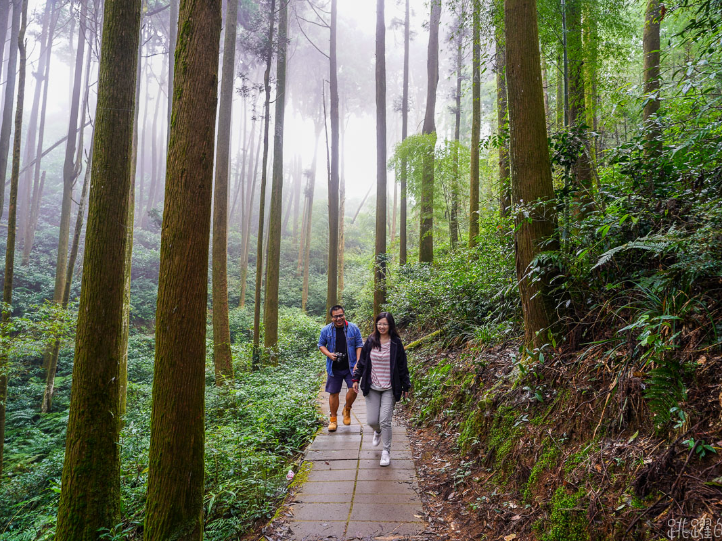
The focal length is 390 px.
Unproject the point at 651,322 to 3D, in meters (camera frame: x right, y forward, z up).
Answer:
(2.08, 2.67, -0.37)

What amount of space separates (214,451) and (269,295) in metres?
7.67

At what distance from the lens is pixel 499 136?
206 inches

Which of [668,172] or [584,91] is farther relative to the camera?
[584,91]

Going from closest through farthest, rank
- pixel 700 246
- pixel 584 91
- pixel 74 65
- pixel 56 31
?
pixel 700 246 < pixel 584 91 < pixel 56 31 < pixel 74 65

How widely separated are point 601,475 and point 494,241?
431 centimetres

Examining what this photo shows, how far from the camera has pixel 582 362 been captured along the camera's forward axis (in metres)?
3.21

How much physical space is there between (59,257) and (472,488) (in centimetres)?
1608

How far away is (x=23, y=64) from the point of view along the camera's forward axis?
8.68 meters

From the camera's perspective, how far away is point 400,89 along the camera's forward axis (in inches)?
1332

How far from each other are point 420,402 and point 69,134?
52.1ft

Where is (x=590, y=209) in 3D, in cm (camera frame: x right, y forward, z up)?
(270, 442, 71)

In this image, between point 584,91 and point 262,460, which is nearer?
point 262,460

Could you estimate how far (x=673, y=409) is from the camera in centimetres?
210

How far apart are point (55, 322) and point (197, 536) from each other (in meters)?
9.21

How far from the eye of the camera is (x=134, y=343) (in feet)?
51.0

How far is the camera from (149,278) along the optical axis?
23052 millimetres

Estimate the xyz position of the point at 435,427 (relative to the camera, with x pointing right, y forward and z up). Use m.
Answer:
(1.04, 5.33, -2.19)

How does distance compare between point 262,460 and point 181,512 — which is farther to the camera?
point 262,460

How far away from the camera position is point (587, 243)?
11.7 ft

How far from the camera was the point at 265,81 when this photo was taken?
11.9 m

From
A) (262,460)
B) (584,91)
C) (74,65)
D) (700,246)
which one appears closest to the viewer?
(700,246)

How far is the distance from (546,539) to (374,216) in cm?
3441
